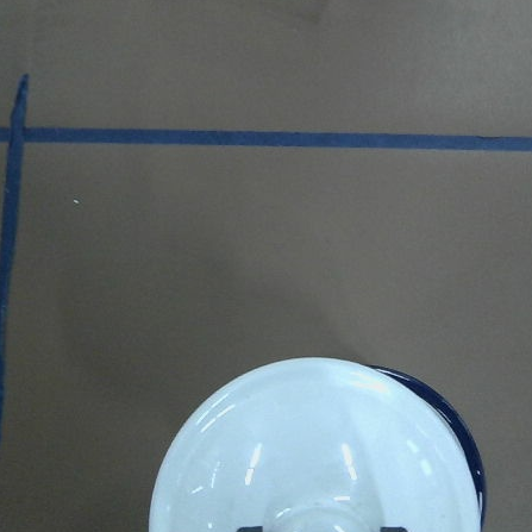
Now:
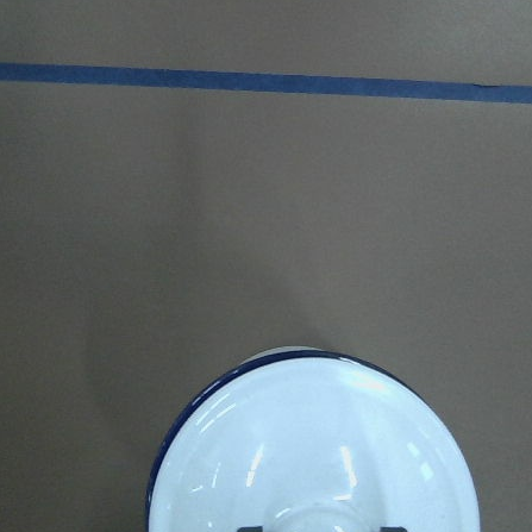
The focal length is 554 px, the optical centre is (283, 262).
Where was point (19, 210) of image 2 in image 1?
[99, 252]
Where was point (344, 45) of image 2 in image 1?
[368, 106]
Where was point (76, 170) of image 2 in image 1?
[146, 217]
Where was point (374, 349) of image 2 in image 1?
[401, 362]
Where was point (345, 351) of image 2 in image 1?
[375, 362]
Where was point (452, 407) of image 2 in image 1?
[469, 409]
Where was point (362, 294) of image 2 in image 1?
[390, 316]
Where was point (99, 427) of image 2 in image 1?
[172, 434]
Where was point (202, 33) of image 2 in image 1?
[249, 99]
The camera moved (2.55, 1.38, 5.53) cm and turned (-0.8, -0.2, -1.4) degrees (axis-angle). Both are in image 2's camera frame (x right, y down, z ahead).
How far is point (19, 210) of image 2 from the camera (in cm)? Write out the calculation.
In image 1: (99, 252)
Lens distortion: small
Corrected for the turn = (99, 252) rotated by (0.8, 0.2, 1.4) degrees = (101, 240)
Parallax in x = 101 - 19 = 82 px
Pixels from centre = 101 - 283 = -182 px
Depth = (focal length * move right - pixels from centre * move ahead) / parallax = (554 * 2.55 - (-182) * 5.53) / 82 = (1412.7 - (-1006.46)) / 82 = 2419.16 / 82 = 29.5 cm
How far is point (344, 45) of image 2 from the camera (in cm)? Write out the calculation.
In image 1: (368, 106)
Lens distortion: small
Corrected for the turn = (368, 106) rotated by (0.8, 0.2, 1.4) degrees = (374, 100)
Parallax in y = 100 - 45 = 55 px
Pixels from centre = 100 - 262 = -162 px
Depth = (focal length * move down - pixels from centre * move ahead) / parallax = (554 * 1.38 - (-162) * 5.53) / 55 = (764.52 - (-895.86)) / 55 = 1660.38 / 55 = 30.2 cm
